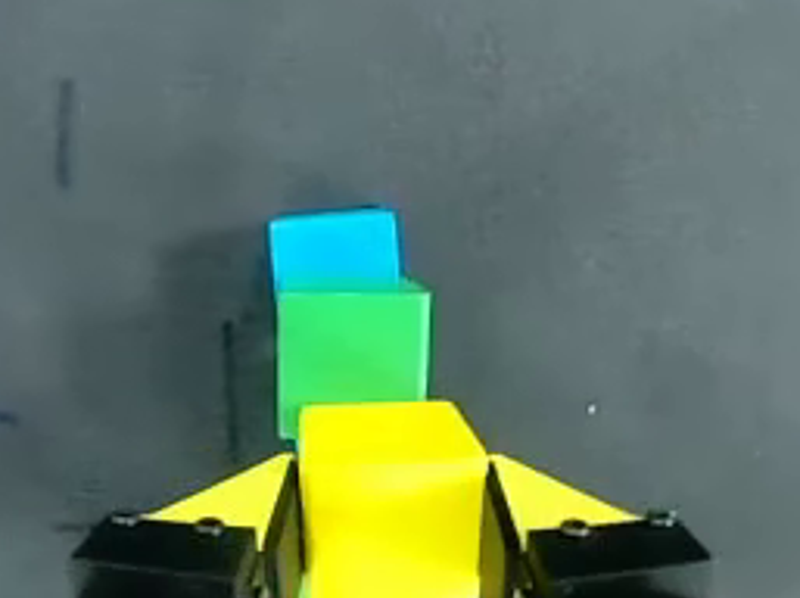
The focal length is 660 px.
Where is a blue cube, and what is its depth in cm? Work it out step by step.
Position in the image: (350, 247)
Edges: (273, 253), (397, 246)
Size in the image = √((397 − 273)² + (253 − 246)²) = 124 px
Actual size ≈ 3.0 cm
Distance = focal length × actual size / size in the image = 660 × 3.0 / 124 = 16.0 cm
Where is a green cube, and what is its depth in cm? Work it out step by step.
Position in the image: (356, 341)
Edges: (281, 361), (428, 361)
Size in the image = 428 − 281 = 147 px
Actual size ≈ 2.9 cm
Distance = focal length × actual size / size in the image = 660 × 2.9 / 147 = 13.0 cm
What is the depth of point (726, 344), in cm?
20.1
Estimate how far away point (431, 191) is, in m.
0.187
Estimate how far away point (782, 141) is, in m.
0.203
